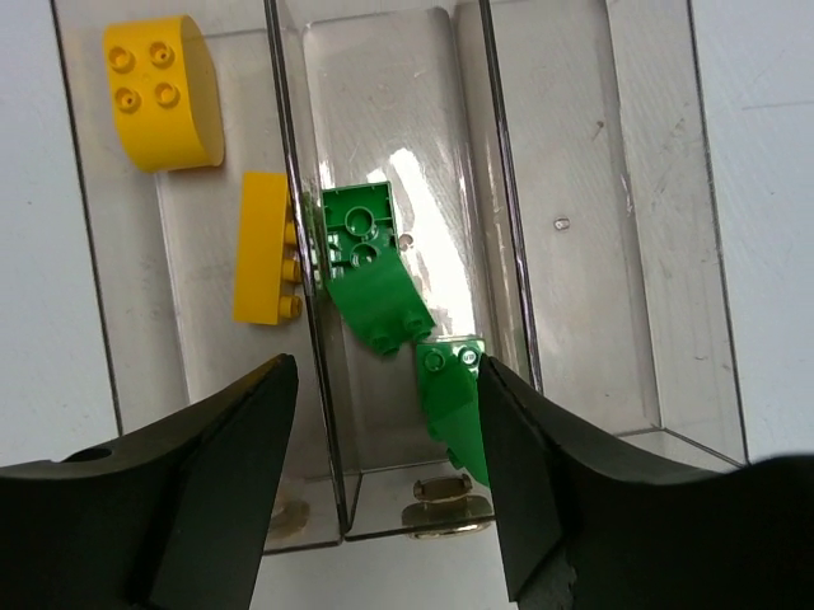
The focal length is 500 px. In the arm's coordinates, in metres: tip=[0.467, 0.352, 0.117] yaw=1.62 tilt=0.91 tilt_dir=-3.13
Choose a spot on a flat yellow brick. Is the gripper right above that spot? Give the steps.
Flat yellow brick: pixel (265, 248)
Where the gripper would land: (386, 354)
Offset right in the image: about -0.051 m
Offset up in the image: about 0.045 m
Image right, in the arm's axes = (cos(yaw), sin(yaw)) = (cos(1.62), sin(1.62)) = (-0.049, 0.999)
Image up, in the arm's axes = (-sin(yaw), cos(yaw)) = (-0.999, -0.049)
Move = offset right * image right + offset up * image up = -0.051 * (-0.049, 0.999) + 0.045 * (-0.999, -0.049) = (-0.042, -0.053) m
New position = tip + move = (0.467, 0.352) + (-0.042, -0.053) = (0.425, 0.299) m
Distance to move = sqrt((-0.042)^2 + (-0.053)^2) = 0.068 m
Lined up (within 0.02 m)? 0.068 >= 0.02, so no
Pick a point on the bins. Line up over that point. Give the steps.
Bins: pixel (579, 254)
Where the gripper would land: (386, 354)
Offset right in the image: about 0.095 m
Offset up in the image: about 0.048 m
Image right, in the arm's axes = (cos(yaw), sin(yaw)) = (cos(1.62), sin(1.62)) = (-0.049, 0.999)
Image up, in the arm's axes = (-sin(yaw), cos(yaw)) = (-0.999, -0.049)
Move = offset right * image right + offset up * image up = 0.095 * (-0.049, 0.999) + 0.048 * (-0.999, -0.049) = (-0.053, 0.093) m
New position = tip + move = (0.467, 0.352) + (-0.053, 0.093) = (0.414, 0.445) m
Distance to move = sqrt((-0.053)^2 + 0.093^2) = 0.107 m
Lined up before moving (within 0.02 m)? 0.107 >= 0.02, so no
